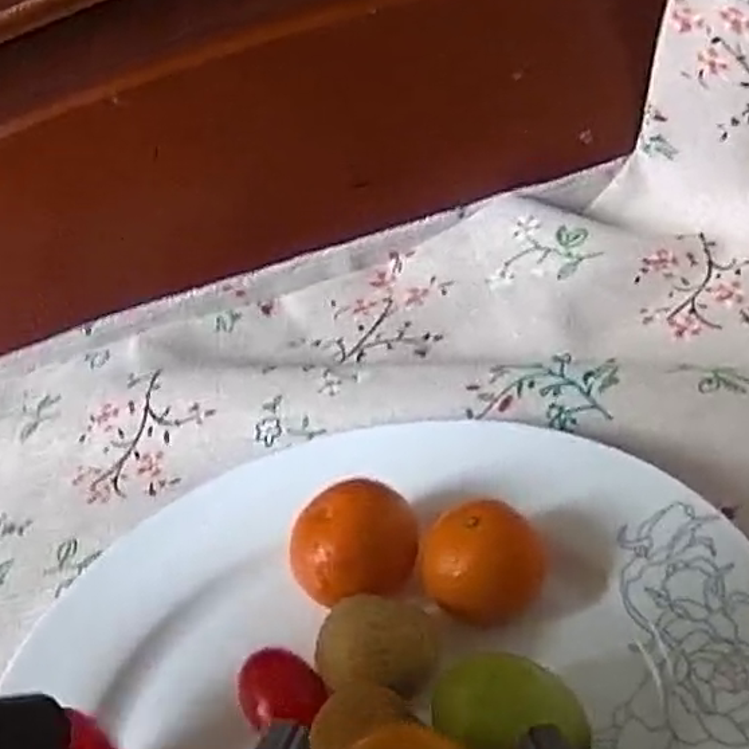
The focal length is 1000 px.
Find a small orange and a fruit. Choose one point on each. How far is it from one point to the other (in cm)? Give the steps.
Small orange: pixel (482, 557), depth ~ 22.9 cm
Fruit: pixel (355, 538), depth ~ 24.0 cm
Difference in the image plane ~ 3.0 cm
Depth difference = 24.0 - 22.9 = 1.1 cm
Distance = sqrt(difference in the image plane**2 + depth difference**2) = sqrt(3.0**2 + 1.1**2) = 3.2 cm
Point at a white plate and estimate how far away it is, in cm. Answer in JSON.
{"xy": [661, 612], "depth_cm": 22.4}
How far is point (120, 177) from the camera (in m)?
0.34
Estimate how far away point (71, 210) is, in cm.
34.4
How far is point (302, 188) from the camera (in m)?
0.35
